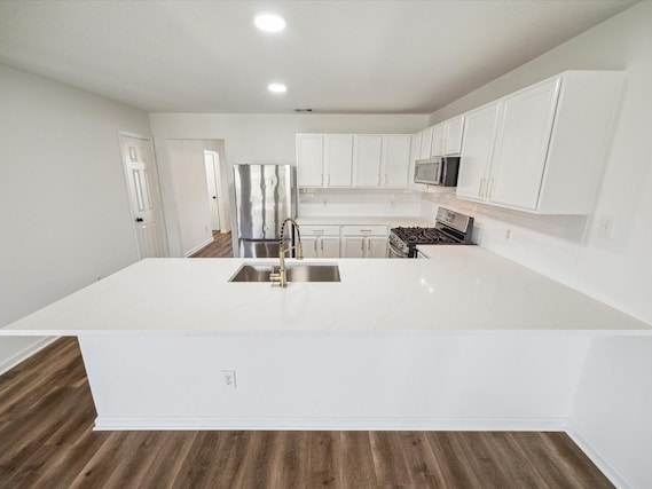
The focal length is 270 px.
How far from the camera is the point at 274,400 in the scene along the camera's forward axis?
1693 millimetres

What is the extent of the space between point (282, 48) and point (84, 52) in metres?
1.45

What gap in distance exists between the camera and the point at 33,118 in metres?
2.37

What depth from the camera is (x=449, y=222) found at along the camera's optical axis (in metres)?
3.13

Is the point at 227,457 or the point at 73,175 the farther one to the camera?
the point at 73,175

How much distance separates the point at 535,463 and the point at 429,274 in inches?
47.1

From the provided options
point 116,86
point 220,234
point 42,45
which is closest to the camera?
point 42,45

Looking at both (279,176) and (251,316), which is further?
(279,176)

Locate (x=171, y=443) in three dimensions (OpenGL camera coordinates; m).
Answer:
(-0.95, -1.22, -1.62)

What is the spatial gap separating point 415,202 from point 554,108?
293cm

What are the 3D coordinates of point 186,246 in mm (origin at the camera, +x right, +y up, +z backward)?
(-2620, -43, -4970)

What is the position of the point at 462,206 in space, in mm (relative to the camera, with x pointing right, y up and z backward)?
(1533, 426, -3066)

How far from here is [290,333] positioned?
1243 mm

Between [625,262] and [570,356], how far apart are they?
63 cm

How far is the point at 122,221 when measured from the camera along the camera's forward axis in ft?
11.4

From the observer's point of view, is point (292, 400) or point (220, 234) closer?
point (292, 400)

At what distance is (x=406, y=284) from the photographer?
5.72 feet

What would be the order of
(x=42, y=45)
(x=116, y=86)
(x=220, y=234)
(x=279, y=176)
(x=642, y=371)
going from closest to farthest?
(x=642, y=371), (x=42, y=45), (x=116, y=86), (x=279, y=176), (x=220, y=234)

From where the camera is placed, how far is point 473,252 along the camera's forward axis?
248cm

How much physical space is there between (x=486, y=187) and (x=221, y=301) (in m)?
2.04

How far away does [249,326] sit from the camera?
126 centimetres

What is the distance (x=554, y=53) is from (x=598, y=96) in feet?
2.24

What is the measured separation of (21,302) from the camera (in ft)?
7.46
